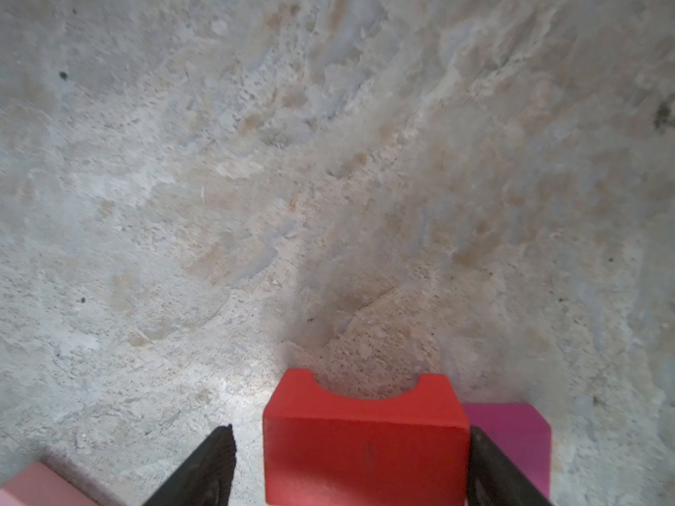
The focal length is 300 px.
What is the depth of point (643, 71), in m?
0.095
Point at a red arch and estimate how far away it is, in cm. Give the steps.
Location: (363, 452)
Endpoints: (263, 437), (468, 448)
Size in pixels = √((468 - 263)² + (448 - 437)²) = 205 px
Real size ≈ 5.9 cm
Distance = focal length · real size / size in pixels = 300 · 5.9 / 205 = 8.6 cm
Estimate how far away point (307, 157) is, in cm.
10.8
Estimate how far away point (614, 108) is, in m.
0.097
